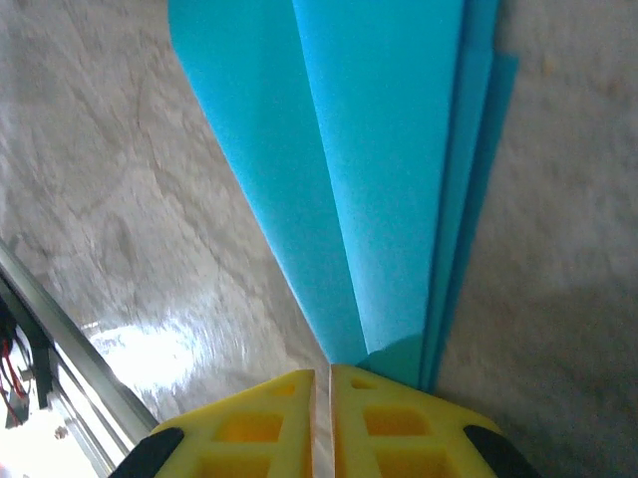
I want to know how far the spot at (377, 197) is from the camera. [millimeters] 79 millimeters
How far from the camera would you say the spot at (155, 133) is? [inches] 5.1 inches
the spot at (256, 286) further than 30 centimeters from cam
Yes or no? no
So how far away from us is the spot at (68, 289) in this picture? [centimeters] 22.3 centimeters
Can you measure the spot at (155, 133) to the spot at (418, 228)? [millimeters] 97 millimeters
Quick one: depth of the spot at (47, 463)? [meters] 0.345 meters
